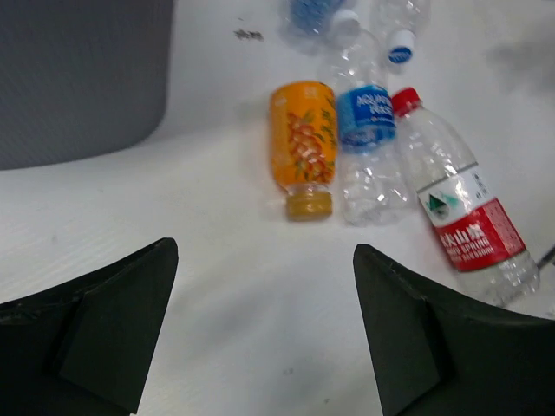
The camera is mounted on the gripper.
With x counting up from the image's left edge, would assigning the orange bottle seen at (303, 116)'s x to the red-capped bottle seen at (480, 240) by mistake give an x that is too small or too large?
Too small.
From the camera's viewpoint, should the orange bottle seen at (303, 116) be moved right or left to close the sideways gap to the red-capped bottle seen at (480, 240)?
Right.
